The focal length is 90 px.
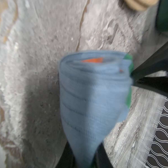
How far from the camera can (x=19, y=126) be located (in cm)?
7.3

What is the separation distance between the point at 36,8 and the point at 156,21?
0.21 m

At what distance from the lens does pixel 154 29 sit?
0.606 ft

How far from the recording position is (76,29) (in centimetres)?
8.2

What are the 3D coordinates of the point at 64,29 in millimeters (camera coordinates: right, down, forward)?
(-16, -41, 75)

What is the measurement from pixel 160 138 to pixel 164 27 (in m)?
0.58

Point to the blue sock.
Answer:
[93, 93]

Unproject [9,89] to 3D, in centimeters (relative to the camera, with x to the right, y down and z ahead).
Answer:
(-5.0, 0.4, 6.3)

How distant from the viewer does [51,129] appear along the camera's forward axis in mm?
92

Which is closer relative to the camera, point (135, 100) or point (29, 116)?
point (29, 116)

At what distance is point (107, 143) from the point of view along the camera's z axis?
175mm

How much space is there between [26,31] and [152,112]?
1.396ft

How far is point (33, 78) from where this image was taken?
0.07 meters

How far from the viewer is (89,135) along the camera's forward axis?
62mm

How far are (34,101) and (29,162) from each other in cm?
5.5

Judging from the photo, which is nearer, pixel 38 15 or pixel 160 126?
pixel 38 15

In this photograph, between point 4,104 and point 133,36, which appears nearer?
point 4,104

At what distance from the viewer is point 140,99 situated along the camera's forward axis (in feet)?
0.75
